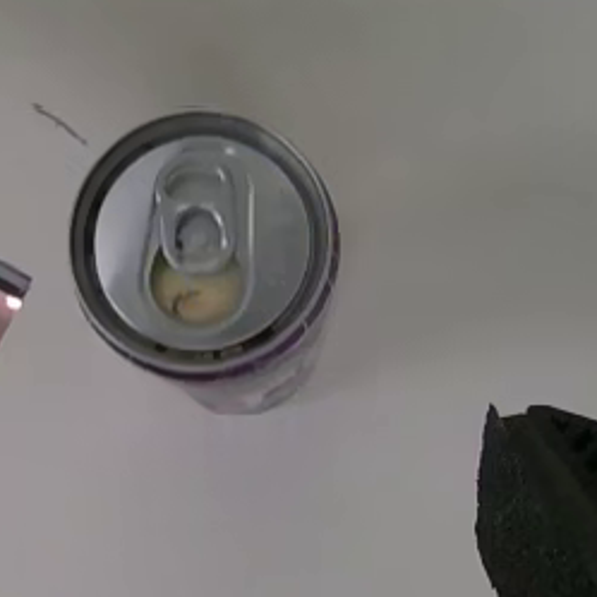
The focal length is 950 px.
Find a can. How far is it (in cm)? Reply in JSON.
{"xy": [204, 233], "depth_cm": 19.9}
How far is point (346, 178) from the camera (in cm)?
34.3
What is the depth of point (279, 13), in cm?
35.0
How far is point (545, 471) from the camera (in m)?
0.098
